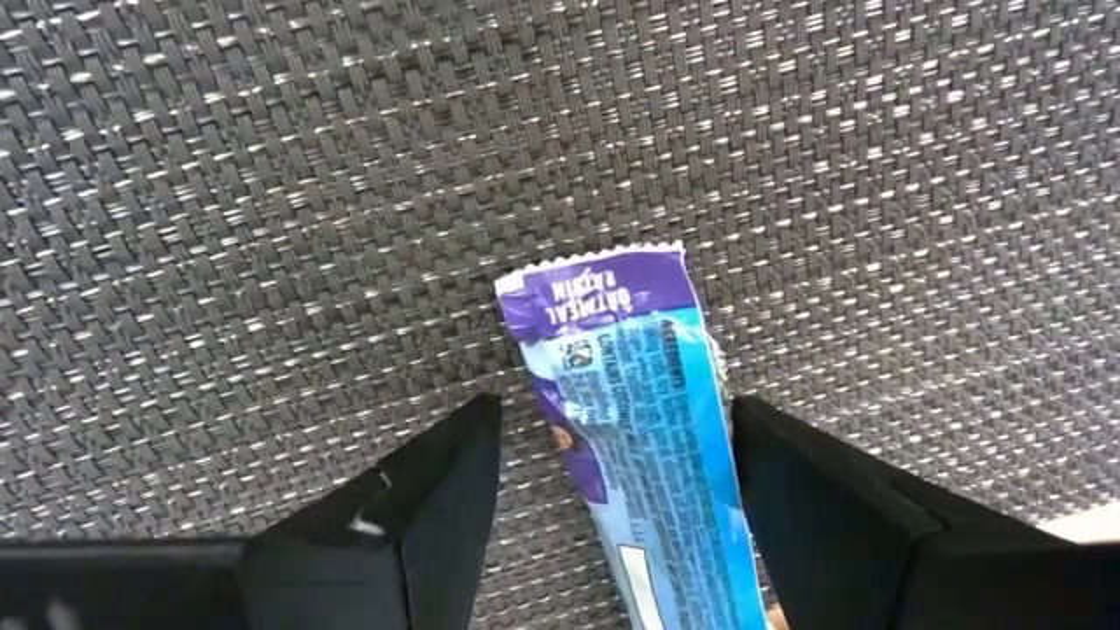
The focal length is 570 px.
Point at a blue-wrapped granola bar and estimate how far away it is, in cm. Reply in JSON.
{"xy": [601, 308], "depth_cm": 8.5}
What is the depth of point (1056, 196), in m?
0.11
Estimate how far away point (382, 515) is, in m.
0.06
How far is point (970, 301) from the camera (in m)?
0.12
